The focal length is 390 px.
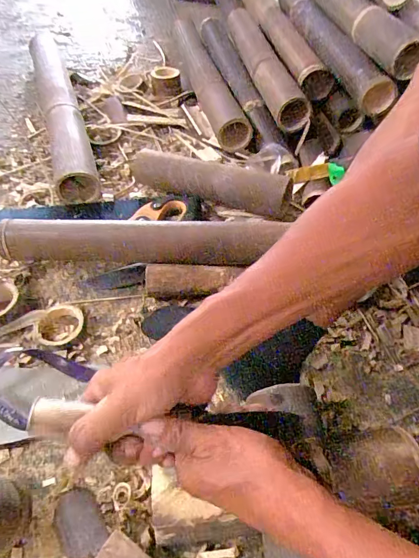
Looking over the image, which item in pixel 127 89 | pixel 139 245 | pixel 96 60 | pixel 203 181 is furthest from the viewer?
pixel 96 60

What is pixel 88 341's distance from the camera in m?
0.532

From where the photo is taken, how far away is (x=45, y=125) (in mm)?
846

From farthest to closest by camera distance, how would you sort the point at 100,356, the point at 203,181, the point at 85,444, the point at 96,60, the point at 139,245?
1. the point at 96,60
2. the point at 203,181
3. the point at 139,245
4. the point at 100,356
5. the point at 85,444

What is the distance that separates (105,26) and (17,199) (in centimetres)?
74.8

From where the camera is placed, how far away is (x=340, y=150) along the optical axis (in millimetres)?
875

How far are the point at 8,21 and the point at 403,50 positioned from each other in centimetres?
110.3

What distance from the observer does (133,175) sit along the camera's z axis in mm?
769

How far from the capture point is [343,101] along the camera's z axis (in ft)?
2.576

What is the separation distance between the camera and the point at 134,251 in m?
0.591

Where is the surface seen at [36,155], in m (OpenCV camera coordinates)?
(-0.350, -0.250, 0.780)

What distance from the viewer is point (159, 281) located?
1.838 feet

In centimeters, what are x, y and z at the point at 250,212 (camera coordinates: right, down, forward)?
(7.1, -11.8, 68.4)

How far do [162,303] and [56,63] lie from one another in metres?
0.785

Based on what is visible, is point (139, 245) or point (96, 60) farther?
point (96, 60)

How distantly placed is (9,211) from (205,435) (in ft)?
1.853

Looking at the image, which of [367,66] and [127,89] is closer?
[367,66]

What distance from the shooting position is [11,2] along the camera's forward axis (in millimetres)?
1235

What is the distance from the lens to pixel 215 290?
57.1 cm

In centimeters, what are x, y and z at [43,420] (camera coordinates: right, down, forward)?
(-13.1, 11.2, 30.5)

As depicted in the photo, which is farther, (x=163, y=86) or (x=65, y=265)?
(x=163, y=86)

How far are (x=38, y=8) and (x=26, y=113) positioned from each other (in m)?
0.674

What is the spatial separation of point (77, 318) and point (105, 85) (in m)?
0.683
